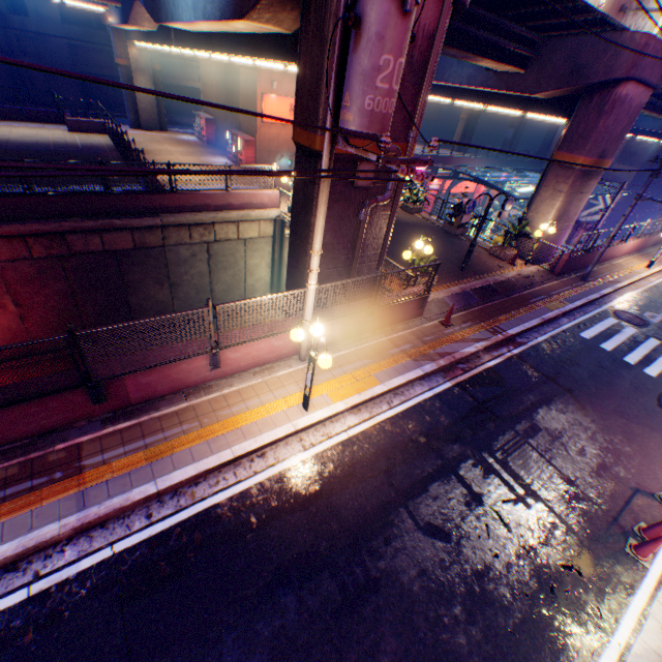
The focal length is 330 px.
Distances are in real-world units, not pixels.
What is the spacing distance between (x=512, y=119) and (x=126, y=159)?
2509 inches

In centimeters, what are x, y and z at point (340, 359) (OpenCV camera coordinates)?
(28, 80, 930)

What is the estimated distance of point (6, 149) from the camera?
64.5ft

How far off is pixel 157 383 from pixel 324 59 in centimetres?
764

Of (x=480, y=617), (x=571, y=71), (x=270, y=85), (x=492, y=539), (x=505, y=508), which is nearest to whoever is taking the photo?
(x=480, y=617)

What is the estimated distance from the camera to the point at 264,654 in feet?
14.8

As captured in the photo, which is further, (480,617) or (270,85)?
(270,85)

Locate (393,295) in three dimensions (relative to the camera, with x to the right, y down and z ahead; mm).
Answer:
(1840, -1049, 9734)

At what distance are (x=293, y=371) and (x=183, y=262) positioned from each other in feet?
37.1

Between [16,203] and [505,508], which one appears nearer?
[505,508]

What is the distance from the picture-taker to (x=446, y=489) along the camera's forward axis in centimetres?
685

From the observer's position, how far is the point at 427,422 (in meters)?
8.21

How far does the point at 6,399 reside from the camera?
541cm

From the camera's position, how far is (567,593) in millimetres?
5660

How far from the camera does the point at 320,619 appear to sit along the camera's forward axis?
16.1 feet

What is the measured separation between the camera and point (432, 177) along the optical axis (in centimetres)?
442

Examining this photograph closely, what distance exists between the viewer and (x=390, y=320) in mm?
10742

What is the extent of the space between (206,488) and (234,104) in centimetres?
2754

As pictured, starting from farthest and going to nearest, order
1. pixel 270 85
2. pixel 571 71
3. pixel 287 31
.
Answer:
pixel 270 85 > pixel 571 71 > pixel 287 31

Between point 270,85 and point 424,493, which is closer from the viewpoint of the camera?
point 424,493

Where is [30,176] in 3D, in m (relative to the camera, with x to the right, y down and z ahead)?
(-2.57, -1.32, 2.83)

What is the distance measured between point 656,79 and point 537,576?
19893mm

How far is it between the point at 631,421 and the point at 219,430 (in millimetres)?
11069
